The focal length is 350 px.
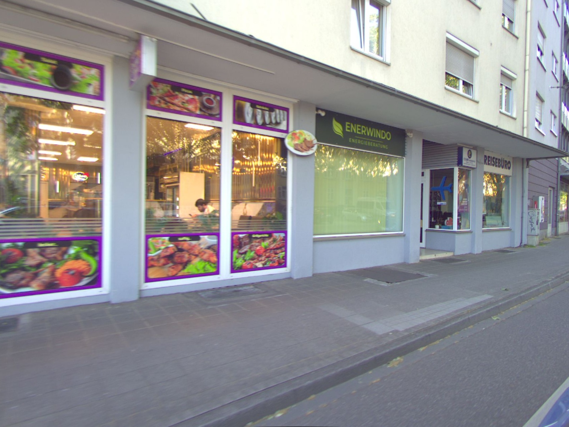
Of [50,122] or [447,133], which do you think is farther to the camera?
[447,133]

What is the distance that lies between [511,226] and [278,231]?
10054 mm

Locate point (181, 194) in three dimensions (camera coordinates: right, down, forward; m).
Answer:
(-2.68, -0.48, 9.33)

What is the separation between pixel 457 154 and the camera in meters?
10.1

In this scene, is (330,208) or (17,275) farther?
(330,208)

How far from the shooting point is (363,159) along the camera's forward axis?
849 centimetres

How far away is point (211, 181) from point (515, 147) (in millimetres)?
9311

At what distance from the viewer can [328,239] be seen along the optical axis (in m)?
7.10

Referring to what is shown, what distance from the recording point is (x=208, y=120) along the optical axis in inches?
217

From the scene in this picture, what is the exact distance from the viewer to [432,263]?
832 cm

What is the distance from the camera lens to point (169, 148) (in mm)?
11874

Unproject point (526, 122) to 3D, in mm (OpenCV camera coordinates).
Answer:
(8731, -3154, 12381)

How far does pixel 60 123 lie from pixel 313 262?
258 inches

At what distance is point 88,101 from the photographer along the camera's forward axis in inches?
182

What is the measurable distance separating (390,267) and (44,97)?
6686 mm

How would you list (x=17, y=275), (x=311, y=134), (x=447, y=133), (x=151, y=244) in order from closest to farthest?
(x=17, y=275)
(x=151, y=244)
(x=311, y=134)
(x=447, y=133)

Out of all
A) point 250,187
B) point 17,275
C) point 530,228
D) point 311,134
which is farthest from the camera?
point 530,228

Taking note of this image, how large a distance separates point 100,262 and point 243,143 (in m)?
4.19

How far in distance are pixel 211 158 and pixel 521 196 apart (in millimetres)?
10822

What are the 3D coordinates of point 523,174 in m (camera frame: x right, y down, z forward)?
(8.59, -1.35, 12.36)

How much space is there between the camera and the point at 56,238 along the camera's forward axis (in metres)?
4.44

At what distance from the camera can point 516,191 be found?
12.2 meters

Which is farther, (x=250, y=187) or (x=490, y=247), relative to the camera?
(x=490, y=247)
